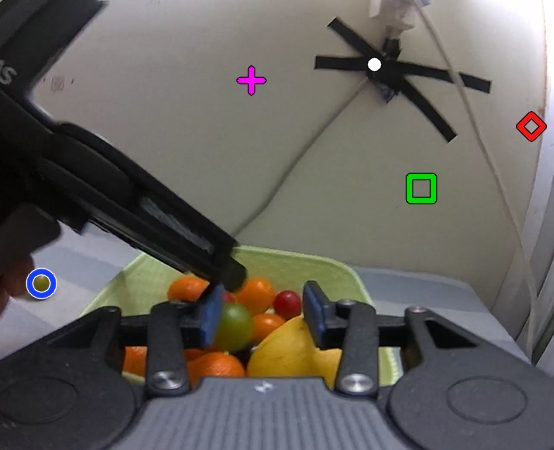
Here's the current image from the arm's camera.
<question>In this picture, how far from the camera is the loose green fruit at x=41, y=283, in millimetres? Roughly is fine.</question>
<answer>219 mm</answer>
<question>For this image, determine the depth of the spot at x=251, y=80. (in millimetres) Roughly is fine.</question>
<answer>380 mm</answer>
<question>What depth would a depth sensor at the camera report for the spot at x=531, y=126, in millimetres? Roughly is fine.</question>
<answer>328 mm</answer>
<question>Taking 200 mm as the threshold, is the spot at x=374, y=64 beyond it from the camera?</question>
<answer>yes</answer>
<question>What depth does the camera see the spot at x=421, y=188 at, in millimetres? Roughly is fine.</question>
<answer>386 mm</answer>
